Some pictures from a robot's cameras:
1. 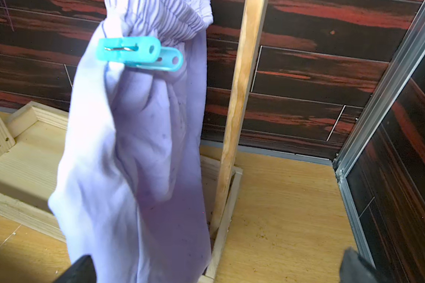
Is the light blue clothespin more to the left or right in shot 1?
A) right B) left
B
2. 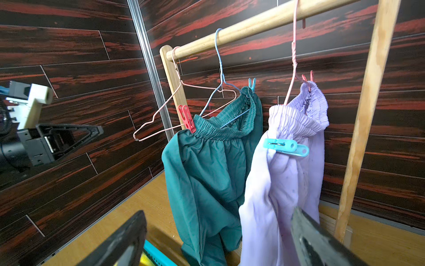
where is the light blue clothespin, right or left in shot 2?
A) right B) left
A
